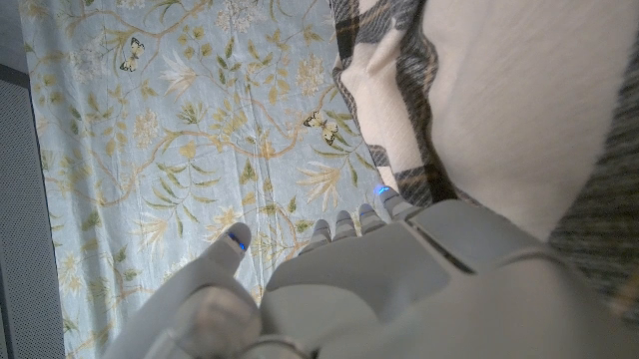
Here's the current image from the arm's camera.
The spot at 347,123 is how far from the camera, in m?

0.526

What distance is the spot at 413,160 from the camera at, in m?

0.184

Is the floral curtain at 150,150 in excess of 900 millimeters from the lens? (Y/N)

N

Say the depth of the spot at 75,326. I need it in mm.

540

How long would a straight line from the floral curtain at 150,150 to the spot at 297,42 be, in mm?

442

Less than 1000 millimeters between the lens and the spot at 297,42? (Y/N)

Y

